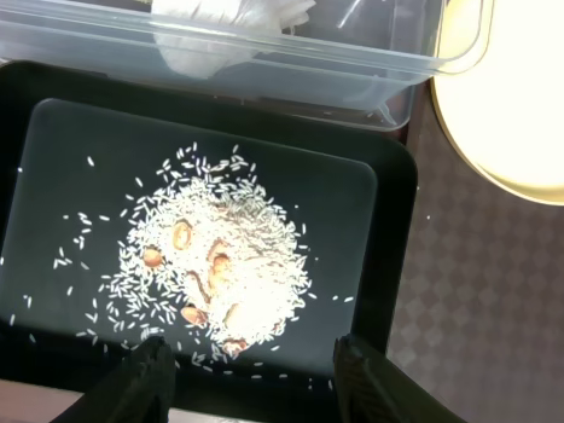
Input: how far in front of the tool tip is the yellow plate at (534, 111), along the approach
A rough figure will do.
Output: 222 mm
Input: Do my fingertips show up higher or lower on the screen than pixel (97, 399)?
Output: Higher
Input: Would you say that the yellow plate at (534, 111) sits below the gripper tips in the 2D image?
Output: No
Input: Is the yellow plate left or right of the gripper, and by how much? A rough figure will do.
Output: Right by 211 mm
